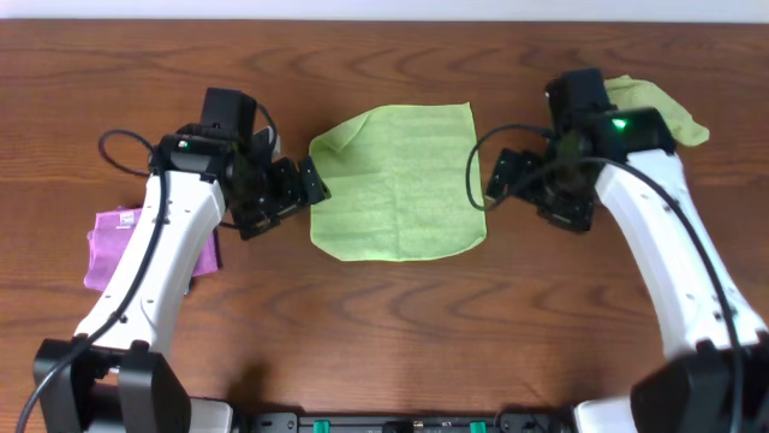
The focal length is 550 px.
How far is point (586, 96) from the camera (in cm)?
58.1
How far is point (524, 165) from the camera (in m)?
0.69
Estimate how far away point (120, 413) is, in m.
0.44
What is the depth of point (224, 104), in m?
0.61
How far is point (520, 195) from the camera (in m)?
0.67
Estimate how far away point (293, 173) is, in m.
0.70
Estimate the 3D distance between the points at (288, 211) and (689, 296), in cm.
45.7
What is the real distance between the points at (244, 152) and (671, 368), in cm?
49.8
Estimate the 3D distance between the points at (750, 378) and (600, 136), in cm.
23.7
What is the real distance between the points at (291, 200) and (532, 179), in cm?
30.3
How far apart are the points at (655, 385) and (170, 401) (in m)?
0.39
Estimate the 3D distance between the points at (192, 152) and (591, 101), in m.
0.41
